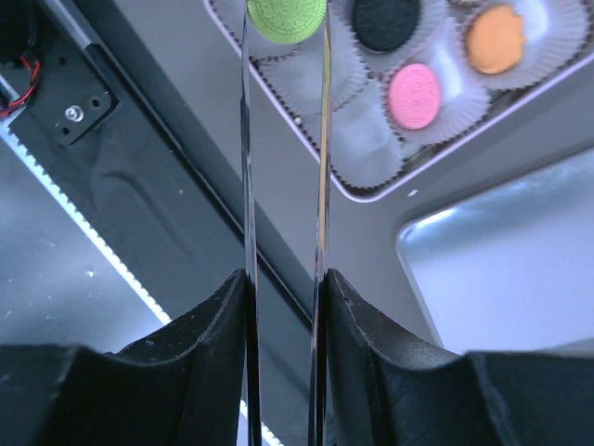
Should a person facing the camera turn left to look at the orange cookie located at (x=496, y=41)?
Yes

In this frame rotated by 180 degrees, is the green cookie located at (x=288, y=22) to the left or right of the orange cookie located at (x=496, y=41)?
Right

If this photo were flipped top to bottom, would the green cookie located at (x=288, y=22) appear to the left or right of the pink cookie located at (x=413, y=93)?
Left

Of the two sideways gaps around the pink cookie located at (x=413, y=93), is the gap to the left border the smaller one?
No

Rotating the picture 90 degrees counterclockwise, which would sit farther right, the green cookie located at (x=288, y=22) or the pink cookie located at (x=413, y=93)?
The pink cookie

